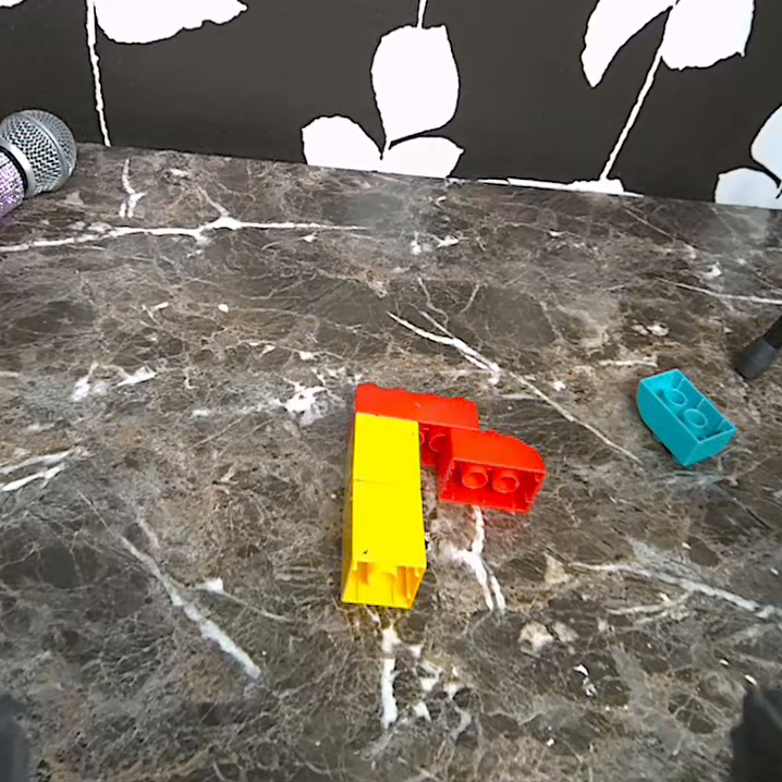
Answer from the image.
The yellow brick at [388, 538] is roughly 1.3 inches across.
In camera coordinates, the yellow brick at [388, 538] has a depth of 12.3 inches.
